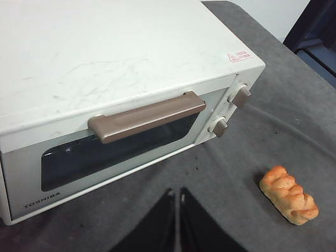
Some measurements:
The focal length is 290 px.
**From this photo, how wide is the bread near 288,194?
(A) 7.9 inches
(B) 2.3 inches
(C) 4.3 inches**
(B)

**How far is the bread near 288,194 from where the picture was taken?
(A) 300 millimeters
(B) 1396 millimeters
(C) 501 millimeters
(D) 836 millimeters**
(C)

